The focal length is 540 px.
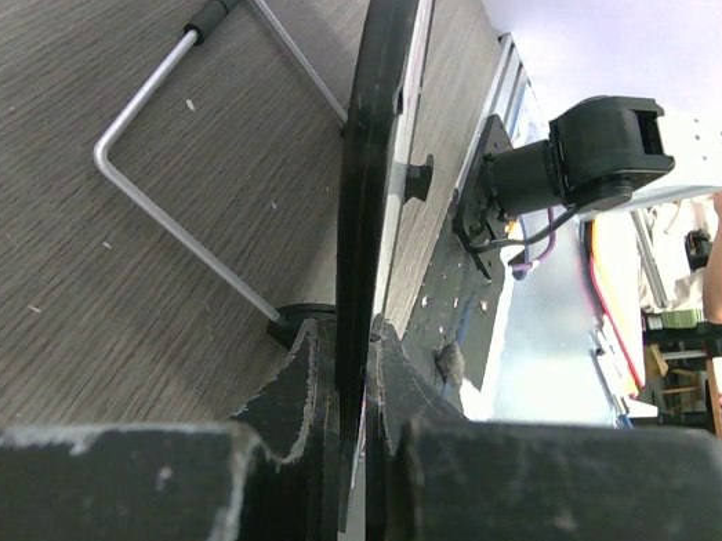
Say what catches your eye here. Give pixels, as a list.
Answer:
- bent silver wire stand [158, 76]

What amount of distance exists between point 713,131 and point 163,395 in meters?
0.47

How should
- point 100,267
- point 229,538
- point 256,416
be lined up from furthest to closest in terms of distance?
point 100,267
point 256,416
point 229,538

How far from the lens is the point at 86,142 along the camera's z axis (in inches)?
7.70

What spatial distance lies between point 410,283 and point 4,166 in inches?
10.08

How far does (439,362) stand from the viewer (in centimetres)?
38.6

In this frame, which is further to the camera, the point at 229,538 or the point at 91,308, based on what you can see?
the point at 91,308

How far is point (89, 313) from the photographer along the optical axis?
18.5 cm

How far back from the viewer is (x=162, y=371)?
204mm

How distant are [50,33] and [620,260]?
952mm

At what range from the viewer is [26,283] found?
17.0 cm

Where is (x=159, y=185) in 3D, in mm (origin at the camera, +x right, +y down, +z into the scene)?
(-82, -34, 219)

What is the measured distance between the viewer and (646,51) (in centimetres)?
67.1

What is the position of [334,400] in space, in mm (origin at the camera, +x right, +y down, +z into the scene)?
(-5, 23, 96)

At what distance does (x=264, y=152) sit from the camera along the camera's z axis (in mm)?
275

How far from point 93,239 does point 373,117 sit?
0.524 ft

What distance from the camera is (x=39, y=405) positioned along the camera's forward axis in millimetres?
167

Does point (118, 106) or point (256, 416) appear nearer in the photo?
point (256, 416)
